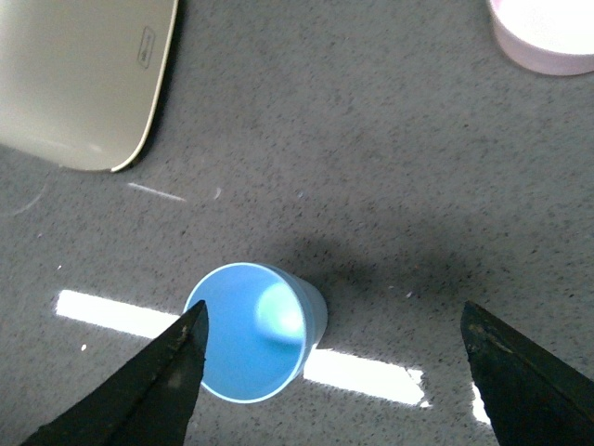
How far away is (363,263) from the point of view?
0.287 metres

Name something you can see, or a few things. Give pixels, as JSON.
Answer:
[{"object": "stacked cups", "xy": [243, 347]}]

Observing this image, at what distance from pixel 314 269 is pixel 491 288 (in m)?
0.129

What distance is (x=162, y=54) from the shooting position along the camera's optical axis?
0.384 metres

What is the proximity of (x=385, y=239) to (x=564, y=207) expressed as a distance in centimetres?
12.5

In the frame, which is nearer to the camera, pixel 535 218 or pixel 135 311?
pixel 535 218

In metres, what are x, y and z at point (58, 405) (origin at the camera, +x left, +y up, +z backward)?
(0.216, -0.160, -0.330)

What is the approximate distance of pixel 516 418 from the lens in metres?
0.079

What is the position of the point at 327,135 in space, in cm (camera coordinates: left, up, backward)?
(-2.6, 8.1, -32.4)

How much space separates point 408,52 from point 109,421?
1.120 ft

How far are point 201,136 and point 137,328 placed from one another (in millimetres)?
190

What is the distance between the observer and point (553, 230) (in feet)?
0.834

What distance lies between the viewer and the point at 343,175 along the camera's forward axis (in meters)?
0.310

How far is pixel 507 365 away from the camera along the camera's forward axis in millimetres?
81

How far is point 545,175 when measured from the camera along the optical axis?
26.4 centimetres

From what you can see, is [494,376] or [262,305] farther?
[262,305]

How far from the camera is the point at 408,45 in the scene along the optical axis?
12.59 inches

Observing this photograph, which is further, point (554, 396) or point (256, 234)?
point (256, 234)
